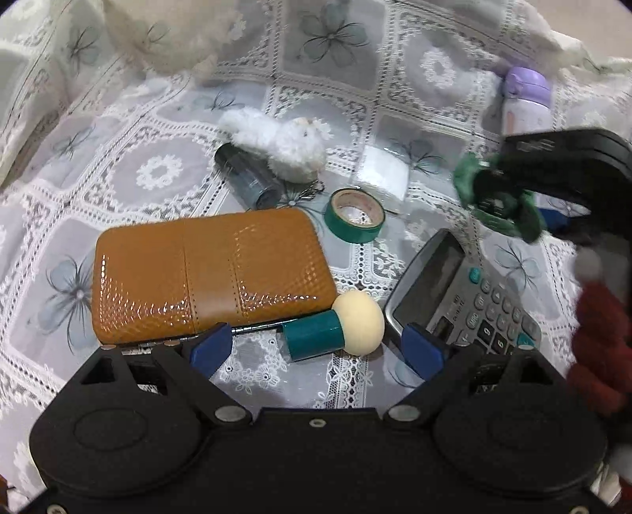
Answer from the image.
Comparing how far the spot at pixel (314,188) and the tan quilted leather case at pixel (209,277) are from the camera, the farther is the spot at pixel (314,188).
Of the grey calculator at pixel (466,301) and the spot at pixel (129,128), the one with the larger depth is the spot at pixel (129,128).
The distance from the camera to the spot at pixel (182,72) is 11.8 inches.
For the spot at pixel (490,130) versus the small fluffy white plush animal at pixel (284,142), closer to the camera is the small fluffy white plush animal at pixel (284,142).
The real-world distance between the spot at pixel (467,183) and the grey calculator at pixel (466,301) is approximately 3.4 inches.
